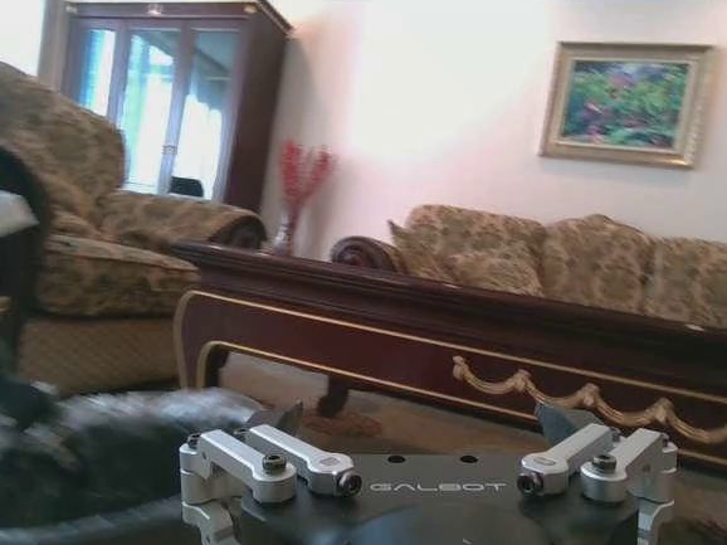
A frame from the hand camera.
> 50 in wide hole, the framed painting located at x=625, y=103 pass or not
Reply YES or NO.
YES
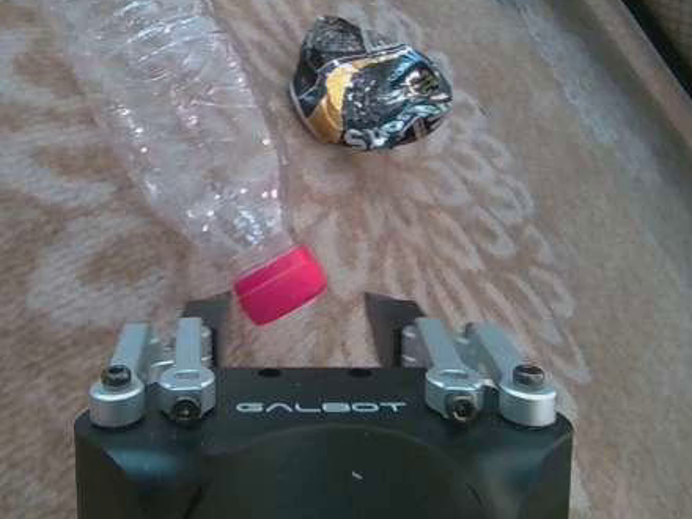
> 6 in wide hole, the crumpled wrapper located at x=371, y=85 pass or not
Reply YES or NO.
YES
